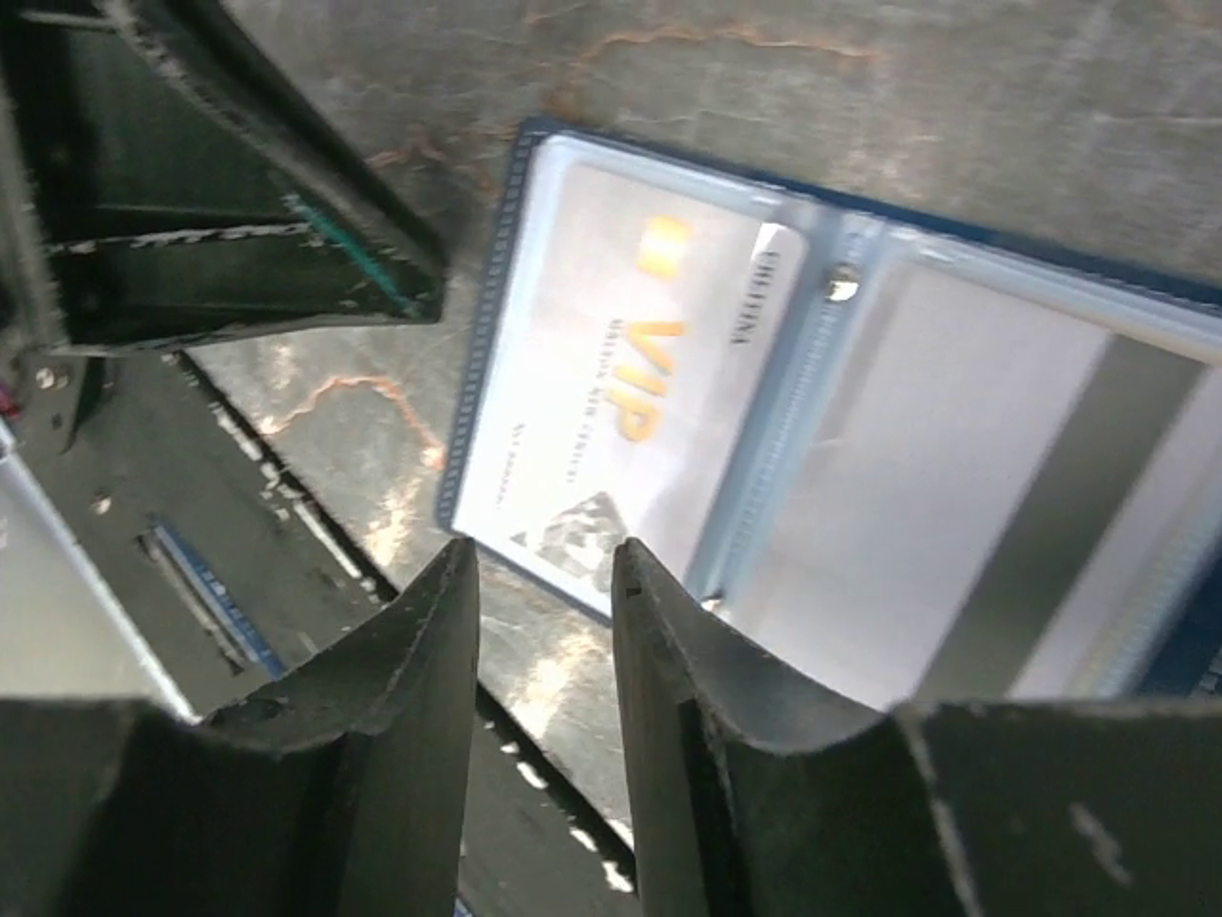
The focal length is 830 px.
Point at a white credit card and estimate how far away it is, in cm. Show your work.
Pixel: (650, 295)
Endpoints: (554, 584), (677, 194)
Span in pixels = sqrt((677 - 554)^2 + (584 - 194)^2) = 409 px
Real span: about 9.2 cm
Distance = focal length * real span / span in pixels = 830 * 9.2 / 409 = 18.7 cm
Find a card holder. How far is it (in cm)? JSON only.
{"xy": [942, 434], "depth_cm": 14.7}
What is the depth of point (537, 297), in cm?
18.9
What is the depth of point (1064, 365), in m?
0.135
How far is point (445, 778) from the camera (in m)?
0.103
